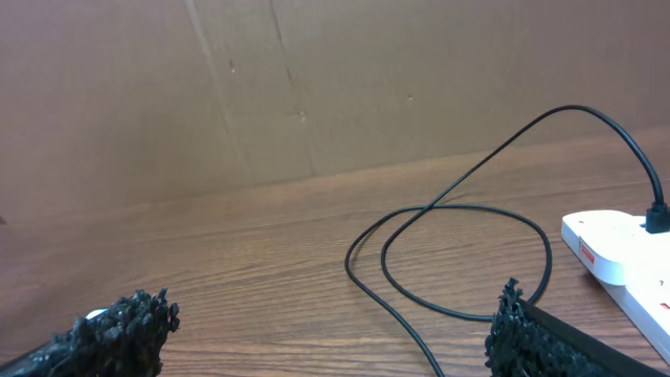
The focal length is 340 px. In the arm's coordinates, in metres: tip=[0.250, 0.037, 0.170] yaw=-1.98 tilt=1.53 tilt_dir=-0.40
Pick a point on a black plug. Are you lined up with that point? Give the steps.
Black plug: at (656, 224)
Where the gripper would land if lowered vertically: below the image
Error right in the image ≈ 0.222 m
Error up in the image ≈ 0.146 m
Image right, in the arm's axes = (cos(yaw), sin(yaw)) = (cos(-1.98), sin(-1.98)) = (-0.398, -0.917)
Image up, in the arm's axes = (-sin(yaw), cos(yaw)) = (0.917, -0.398)
Move = error right × image right + error up × image up = 0.222 × (-0.398, -0.917) + 0.146 × (0.917, -0.398) = (0.046, -0.262) m
New position = tip + move = (0.250, 0.037) + (0.046, -0.262) = (0.296, -0.225) m
Length of the move = √(0.046² + (-0.262)²) = 0.266 m
Lined up (within 0.02 m)? 0.266 ≥ 0.02, so no
